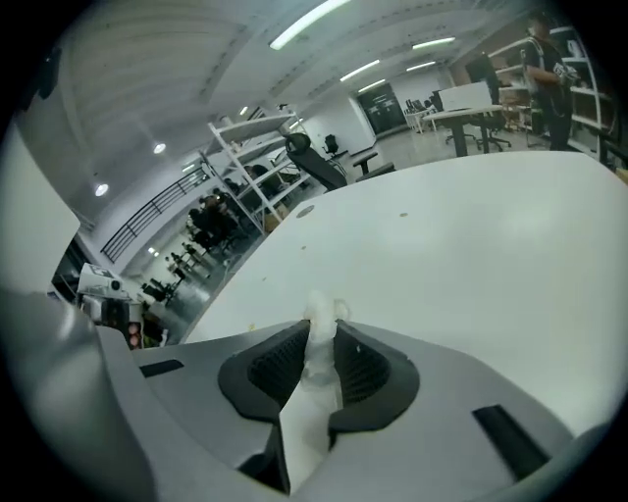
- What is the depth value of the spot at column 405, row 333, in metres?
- Roughly 0.087 metres from the viewpoint.
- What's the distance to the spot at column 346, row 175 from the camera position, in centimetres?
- Somewhere near 388.1 centimetres.
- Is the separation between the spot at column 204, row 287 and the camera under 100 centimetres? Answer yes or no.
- no
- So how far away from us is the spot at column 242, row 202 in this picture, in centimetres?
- The depth is 222.2 centimetres.
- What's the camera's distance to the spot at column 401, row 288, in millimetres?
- 113 millimetres from the camera.
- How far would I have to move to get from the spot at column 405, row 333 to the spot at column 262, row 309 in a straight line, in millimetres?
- About 173 millimetres.
